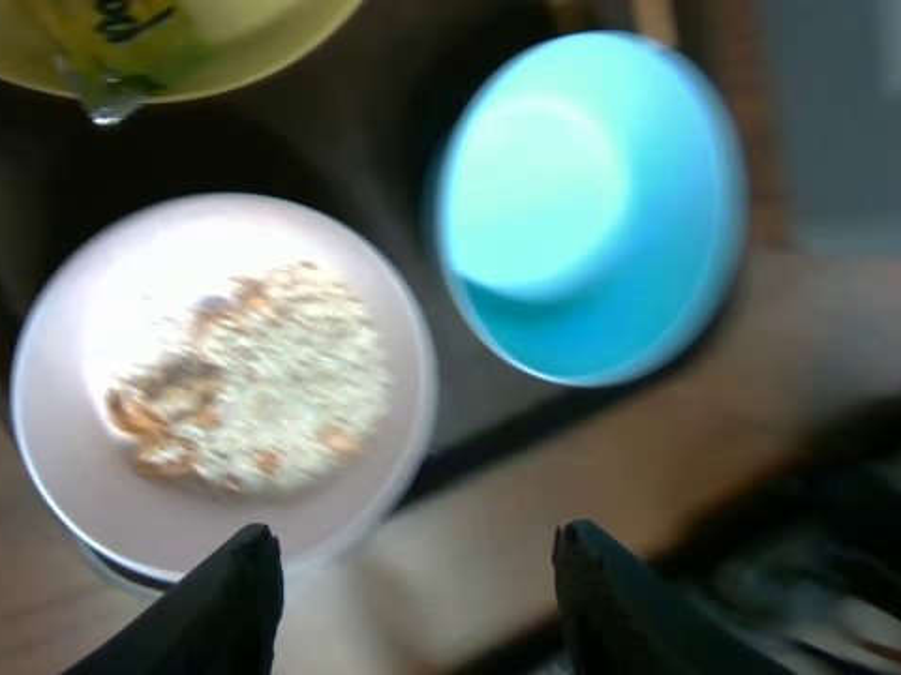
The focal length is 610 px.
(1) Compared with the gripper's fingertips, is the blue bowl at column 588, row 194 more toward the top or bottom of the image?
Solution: Top
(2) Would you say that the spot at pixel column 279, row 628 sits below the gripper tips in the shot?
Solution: Yes
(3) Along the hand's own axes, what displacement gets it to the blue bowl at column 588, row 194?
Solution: Right: 7.3 centimetres, up: 1.5 centimetres, forward: 18.4 centimetres
